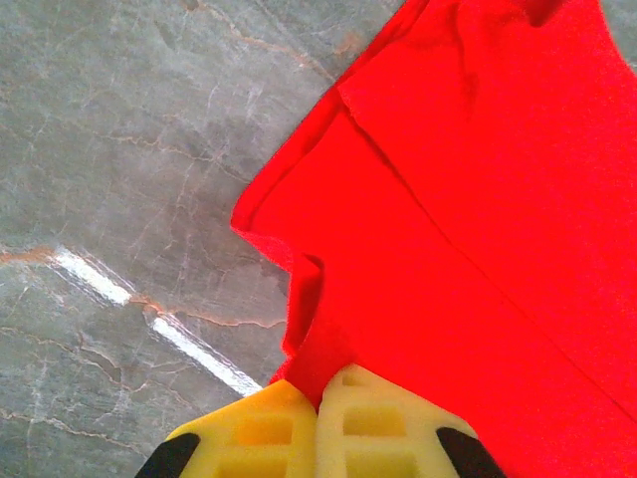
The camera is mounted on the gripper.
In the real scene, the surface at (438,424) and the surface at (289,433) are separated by 2.6 cm, point to point.
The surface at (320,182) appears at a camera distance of 18.0 cm.
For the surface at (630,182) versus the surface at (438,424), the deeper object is the surface at (630,182).
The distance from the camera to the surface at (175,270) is 17.9 cm.
